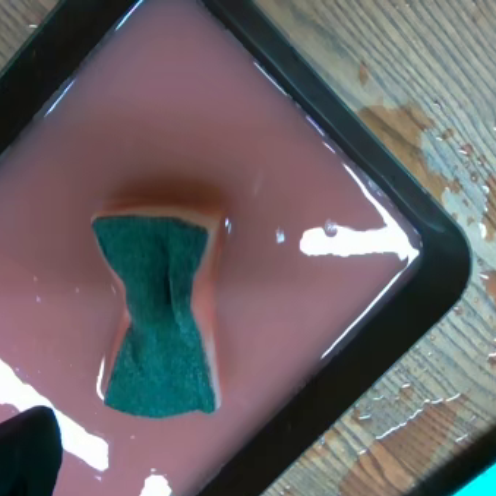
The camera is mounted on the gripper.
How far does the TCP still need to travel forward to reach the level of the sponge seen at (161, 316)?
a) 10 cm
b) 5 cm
a)
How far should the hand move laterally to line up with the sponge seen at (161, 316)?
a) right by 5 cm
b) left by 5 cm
b)
